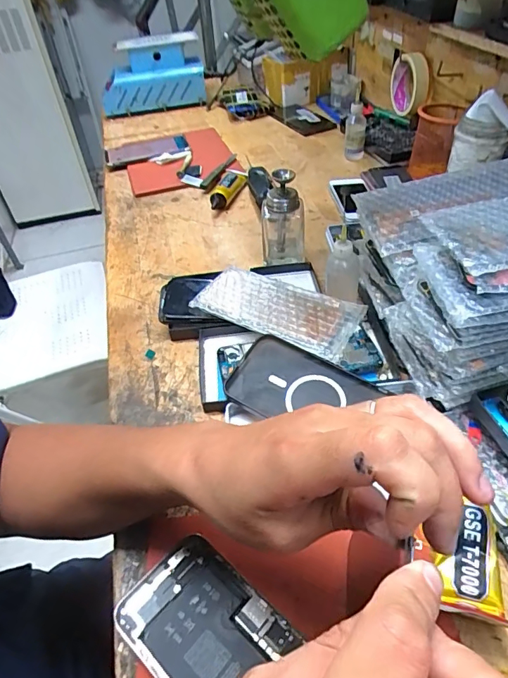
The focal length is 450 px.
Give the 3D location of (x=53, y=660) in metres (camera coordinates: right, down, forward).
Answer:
(-0.186, 0.296, 0.415)

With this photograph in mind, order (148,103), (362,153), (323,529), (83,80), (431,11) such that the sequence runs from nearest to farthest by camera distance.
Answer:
(323,529), (431,11), (362,153), (148,103), (83,80)

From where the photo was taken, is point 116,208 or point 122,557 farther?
point 116,208

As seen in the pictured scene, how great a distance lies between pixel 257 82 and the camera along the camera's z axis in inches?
39.93

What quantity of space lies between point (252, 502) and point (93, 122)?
2.078 metres

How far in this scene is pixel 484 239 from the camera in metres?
0.330

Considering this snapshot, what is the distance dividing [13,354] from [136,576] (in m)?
0.734

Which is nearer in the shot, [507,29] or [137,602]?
[137,602]

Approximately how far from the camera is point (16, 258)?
5.541ft

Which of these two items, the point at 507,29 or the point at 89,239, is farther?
the point at 89,239

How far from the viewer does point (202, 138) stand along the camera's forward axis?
881mm

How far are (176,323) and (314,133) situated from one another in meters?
0.569

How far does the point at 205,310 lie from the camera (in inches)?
19.20

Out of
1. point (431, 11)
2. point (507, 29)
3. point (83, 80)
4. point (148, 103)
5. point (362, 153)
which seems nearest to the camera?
point (507, 29)

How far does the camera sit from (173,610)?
0.982ft

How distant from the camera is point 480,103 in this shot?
550 mm

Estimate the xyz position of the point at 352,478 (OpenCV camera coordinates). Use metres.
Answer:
(0.038, 0.054, 0.175)

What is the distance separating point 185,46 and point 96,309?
1.914 feet

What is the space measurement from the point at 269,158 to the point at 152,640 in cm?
74.1

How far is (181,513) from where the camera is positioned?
35.5 centimetres

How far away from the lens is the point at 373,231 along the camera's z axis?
0.415 meters

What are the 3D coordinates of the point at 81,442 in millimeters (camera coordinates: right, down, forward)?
(-131, 78, 340)

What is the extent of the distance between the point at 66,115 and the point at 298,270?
1.605 metres
